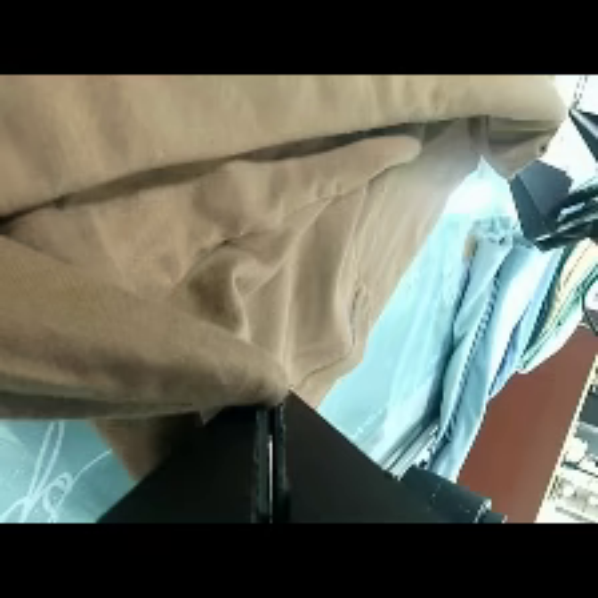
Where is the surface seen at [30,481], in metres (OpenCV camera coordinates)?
(-0.077, 0.054, 0.200)

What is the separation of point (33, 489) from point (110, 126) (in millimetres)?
118

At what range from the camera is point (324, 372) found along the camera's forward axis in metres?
0.333

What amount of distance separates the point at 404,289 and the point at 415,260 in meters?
0.022

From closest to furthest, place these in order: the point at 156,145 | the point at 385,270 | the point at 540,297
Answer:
the point at 156,145, the point at 385,270, the point at 540,297

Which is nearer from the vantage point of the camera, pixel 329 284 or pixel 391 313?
pixel 329 284

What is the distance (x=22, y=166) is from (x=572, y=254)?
103.4 centimetres

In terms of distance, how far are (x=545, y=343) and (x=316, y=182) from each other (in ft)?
3.163

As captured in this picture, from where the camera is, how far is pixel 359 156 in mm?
263

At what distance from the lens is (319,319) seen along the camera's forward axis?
0.298 metres

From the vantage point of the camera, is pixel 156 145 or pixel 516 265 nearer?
pixel 156 145

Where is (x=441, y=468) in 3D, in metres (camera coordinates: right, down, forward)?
(0.168, 0.164, 0.660)

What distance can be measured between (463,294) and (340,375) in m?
0.278

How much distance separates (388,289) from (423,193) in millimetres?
61

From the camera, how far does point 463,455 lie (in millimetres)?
670

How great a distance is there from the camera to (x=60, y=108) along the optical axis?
0.144 metres

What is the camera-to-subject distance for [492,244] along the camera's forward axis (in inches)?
22.73

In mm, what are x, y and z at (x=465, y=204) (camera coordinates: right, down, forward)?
(146, -82, 501)

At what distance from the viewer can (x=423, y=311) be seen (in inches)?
19.82

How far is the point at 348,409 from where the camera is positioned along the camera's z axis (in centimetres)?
43.1

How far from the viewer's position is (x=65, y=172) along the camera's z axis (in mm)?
148

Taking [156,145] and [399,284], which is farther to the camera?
[399,284]

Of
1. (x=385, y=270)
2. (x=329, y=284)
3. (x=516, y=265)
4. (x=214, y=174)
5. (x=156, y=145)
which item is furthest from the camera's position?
(x=516, y=265)
